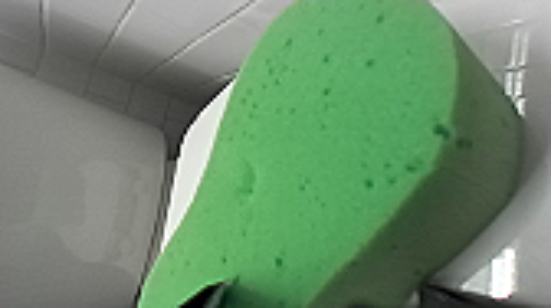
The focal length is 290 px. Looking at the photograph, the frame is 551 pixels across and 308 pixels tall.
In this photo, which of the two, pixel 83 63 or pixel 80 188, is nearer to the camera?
pixel 80 188

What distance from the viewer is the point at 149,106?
0.57 meters

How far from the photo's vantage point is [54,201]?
36.3 cm

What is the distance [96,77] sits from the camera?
521mm

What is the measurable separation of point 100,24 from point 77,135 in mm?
151

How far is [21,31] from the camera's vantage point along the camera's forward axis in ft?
1.43

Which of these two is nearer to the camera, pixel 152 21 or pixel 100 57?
pixel 152 21

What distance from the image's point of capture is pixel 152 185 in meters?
0.43

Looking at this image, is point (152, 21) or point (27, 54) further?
point (27, 54)

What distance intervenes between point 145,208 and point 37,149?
0.506 feet

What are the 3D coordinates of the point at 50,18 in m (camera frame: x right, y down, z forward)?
(-0.292, -0.186, 0.382)

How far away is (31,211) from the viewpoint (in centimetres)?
35.1

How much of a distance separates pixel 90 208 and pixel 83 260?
2.82 inches

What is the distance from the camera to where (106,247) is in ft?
1.30

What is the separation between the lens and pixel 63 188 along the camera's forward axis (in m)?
0.37

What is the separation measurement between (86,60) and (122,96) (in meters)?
0.08

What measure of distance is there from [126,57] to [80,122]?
128 mm

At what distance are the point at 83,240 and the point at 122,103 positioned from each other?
0.895 ft

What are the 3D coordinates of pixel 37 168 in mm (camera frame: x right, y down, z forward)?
(-289, 16, 357)

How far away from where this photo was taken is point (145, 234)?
1.387 ft

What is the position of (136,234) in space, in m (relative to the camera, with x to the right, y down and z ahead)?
(-0.191, 0.113, 0.415)
